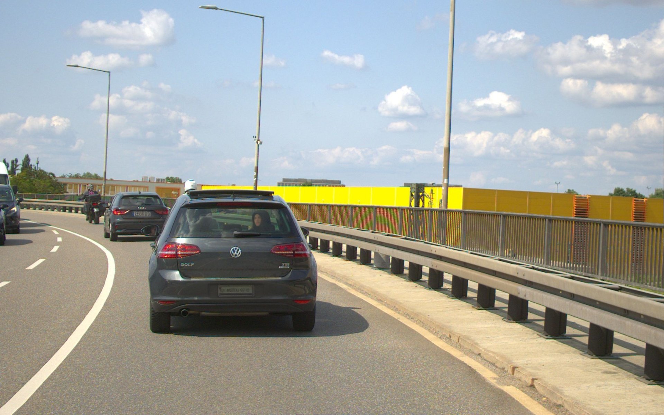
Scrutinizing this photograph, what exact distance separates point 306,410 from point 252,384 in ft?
3.87

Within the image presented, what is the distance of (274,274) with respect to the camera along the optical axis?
37.0 ft

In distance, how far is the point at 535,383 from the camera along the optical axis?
9070mm

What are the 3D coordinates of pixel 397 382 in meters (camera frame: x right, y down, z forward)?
(0.53, 1.40, 9.31)

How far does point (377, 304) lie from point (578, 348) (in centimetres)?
496

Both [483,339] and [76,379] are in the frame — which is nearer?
[76,379]

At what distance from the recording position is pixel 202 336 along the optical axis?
11855 millimetres

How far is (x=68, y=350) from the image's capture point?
10.9m

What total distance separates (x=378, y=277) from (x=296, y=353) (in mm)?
7654

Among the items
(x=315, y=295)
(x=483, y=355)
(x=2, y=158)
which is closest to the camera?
(x=483, y=355)

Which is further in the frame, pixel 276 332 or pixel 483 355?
pixel 276 332

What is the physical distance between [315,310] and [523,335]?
6.66ft

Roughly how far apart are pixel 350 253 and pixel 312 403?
16.0 meters

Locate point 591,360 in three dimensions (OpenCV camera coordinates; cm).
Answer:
(219, 130, 991)

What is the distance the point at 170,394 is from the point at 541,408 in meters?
2.67

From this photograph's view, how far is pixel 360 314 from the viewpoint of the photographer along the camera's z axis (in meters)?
14.1

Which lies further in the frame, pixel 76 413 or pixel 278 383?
pixel 278 383

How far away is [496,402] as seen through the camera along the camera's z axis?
838cm

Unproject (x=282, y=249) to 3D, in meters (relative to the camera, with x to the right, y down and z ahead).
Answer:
(-0.46, 0.43, 11.27)

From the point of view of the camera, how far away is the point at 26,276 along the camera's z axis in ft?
63.7

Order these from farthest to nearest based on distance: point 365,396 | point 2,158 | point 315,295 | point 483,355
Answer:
1. point 2,158
2. point 315,295
3. point 483,355
4. point 365,396

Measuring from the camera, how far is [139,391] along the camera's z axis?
345 inches

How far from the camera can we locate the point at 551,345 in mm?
10832
